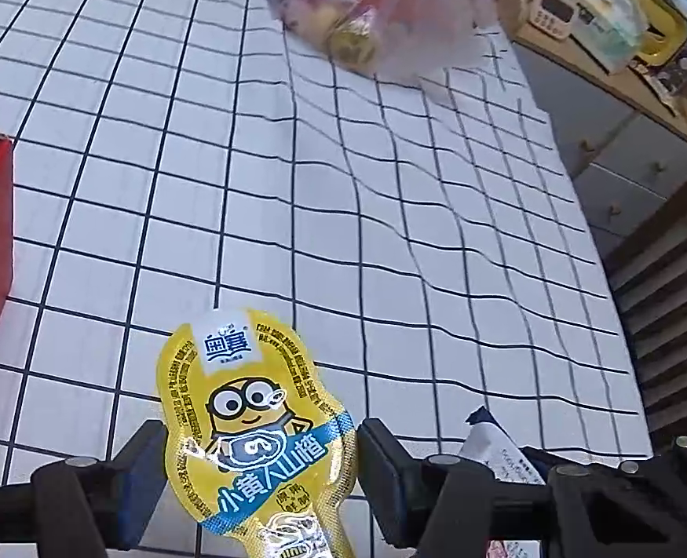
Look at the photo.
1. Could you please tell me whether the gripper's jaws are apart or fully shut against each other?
Apart, not fully shut
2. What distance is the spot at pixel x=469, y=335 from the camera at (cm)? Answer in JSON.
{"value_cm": 40.7}
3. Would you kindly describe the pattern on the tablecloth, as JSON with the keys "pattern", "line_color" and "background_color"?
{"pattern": "grid", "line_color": "black", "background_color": "white"}
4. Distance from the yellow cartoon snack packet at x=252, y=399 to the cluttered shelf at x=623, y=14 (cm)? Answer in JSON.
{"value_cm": 92.6}
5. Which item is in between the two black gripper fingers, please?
The yellow cartoon packet
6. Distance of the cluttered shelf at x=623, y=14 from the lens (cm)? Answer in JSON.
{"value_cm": 80.0}
